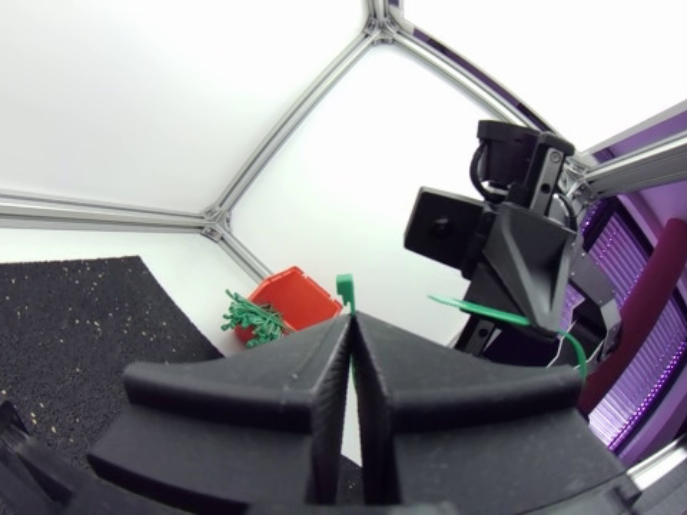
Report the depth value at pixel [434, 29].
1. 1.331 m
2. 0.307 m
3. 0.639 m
3
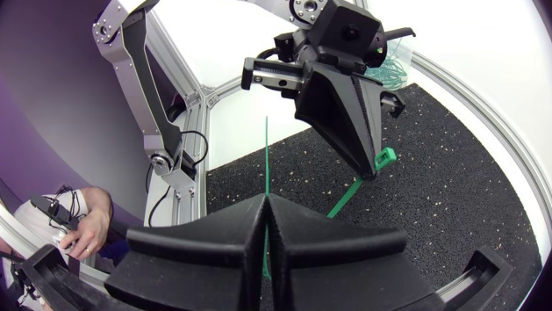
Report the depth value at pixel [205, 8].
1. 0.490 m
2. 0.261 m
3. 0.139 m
1
